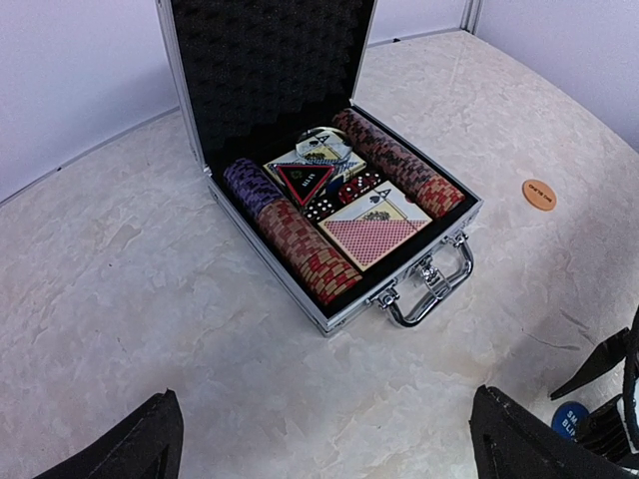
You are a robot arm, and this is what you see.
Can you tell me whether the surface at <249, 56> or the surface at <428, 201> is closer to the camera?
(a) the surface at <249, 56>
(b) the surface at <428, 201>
a
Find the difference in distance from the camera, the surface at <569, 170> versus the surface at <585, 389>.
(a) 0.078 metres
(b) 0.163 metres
b
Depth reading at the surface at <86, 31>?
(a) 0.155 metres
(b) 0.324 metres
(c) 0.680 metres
b
